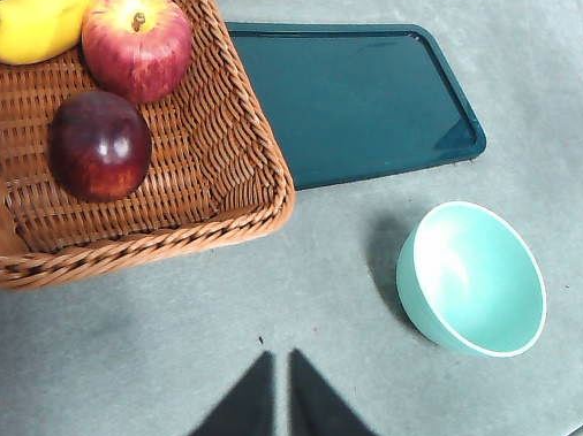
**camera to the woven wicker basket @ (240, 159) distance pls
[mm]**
Roughly 360 mm

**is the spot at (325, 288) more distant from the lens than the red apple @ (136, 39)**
Yes

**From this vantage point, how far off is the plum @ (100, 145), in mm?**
Roughly 294 mm

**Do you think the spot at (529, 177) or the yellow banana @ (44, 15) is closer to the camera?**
The yellow banana @ (44, 15)

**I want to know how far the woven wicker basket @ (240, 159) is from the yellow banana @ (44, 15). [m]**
Roughly 0.149 m

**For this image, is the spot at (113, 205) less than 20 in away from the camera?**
Yes

